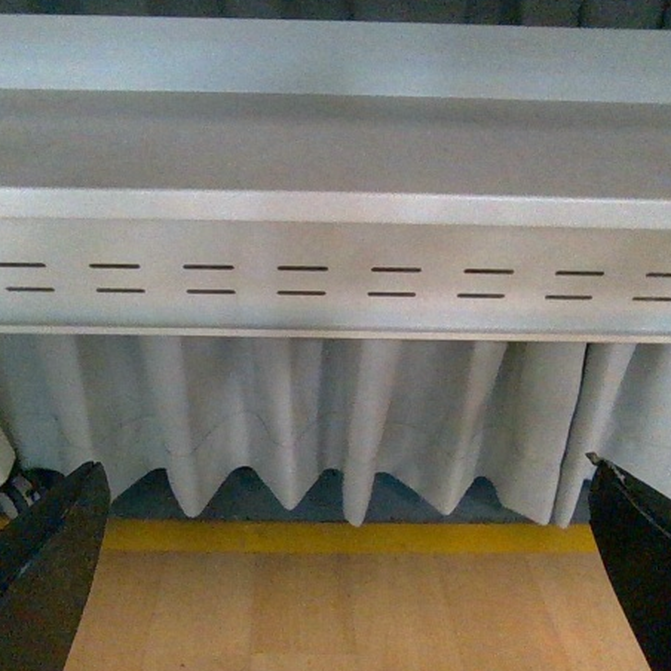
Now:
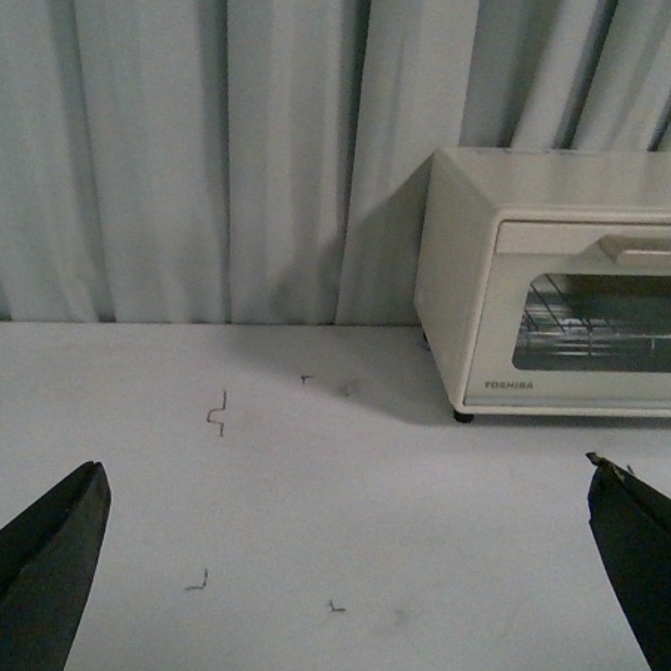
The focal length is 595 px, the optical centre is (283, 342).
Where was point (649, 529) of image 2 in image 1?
on the gripper
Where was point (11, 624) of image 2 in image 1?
on the gripper
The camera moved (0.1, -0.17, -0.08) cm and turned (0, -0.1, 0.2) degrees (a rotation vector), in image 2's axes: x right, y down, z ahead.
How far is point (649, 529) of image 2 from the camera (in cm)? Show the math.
In image 1: it moves with the camera, so can't triangulate
Depth by eye ≈ 8.4 cm
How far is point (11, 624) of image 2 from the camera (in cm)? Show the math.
In image 1: it moves with the camera, so can't triangulate
Depth by eye ≈ 7.1 cm
